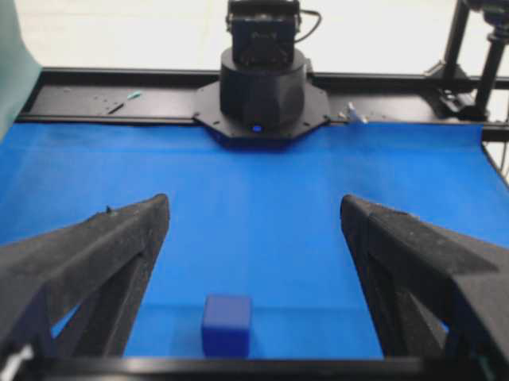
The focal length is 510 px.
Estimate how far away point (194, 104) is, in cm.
76.6
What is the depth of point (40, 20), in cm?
267.6
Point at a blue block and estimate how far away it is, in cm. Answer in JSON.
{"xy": [227, 315], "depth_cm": 43.4}
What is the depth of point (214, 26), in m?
2.635
